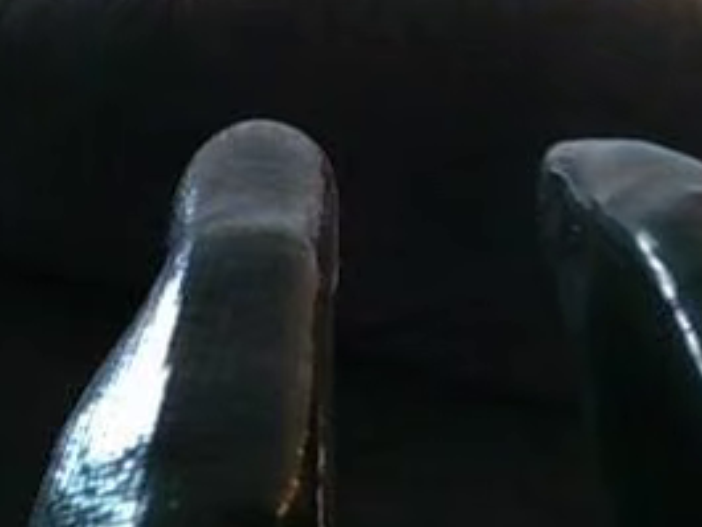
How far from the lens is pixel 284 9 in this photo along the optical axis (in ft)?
1.74

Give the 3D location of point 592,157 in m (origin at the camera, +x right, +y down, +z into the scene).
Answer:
(0.021, -0.009, 0.094)

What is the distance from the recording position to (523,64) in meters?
0.48

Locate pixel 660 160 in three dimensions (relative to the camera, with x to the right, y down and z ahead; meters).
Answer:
(0.026, -0.009, 0.089)

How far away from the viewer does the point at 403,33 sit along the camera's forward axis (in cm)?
50.4

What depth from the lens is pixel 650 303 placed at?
0.235 ft

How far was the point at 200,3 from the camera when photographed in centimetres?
55.1

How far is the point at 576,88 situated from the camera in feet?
1.57

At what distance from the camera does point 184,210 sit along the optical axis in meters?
0.08

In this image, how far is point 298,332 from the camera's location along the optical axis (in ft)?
0.22

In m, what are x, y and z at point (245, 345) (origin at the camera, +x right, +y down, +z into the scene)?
(-0.006, 0.005, 0.063)

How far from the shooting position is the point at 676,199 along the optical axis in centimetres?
7.9
